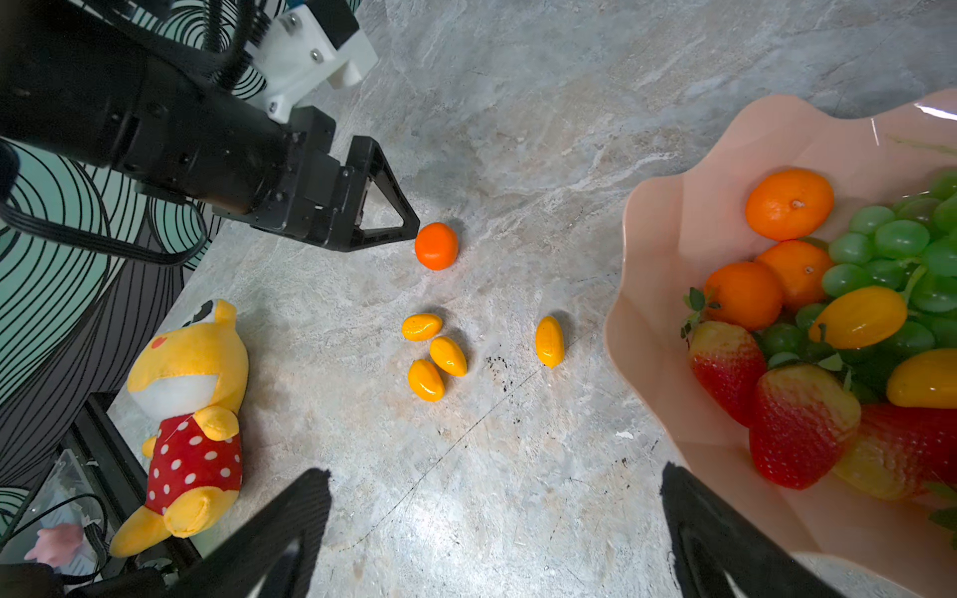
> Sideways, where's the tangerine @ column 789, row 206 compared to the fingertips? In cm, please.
Right: 18.4 centimeters.
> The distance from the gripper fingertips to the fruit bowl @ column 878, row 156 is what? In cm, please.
29.1 centimeters.
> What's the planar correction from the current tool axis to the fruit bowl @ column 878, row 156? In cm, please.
Right: 23.8 centimeters, up: 6.6 centimeters.
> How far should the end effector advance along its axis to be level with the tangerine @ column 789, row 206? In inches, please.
5.6 inches.
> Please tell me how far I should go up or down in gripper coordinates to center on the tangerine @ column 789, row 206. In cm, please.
Up: 4.0 centimeters.
